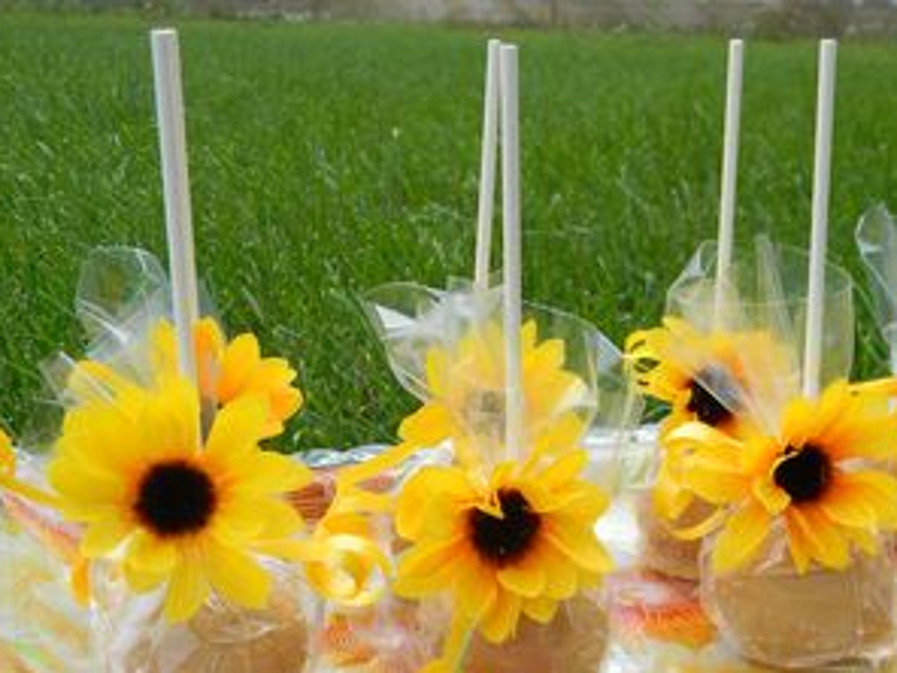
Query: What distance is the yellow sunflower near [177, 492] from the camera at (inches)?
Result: That's 24 inches.
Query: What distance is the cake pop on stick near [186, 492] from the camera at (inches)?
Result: That's 24 inches.
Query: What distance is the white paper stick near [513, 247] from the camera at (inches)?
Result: That's 24 inches.
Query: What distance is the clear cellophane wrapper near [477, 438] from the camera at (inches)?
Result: That's 25 inches.
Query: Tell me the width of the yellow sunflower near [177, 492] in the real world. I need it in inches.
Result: It's about 2 inches across.
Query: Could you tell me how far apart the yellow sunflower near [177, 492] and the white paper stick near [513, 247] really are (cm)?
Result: Around 9 centimeters, point to point.
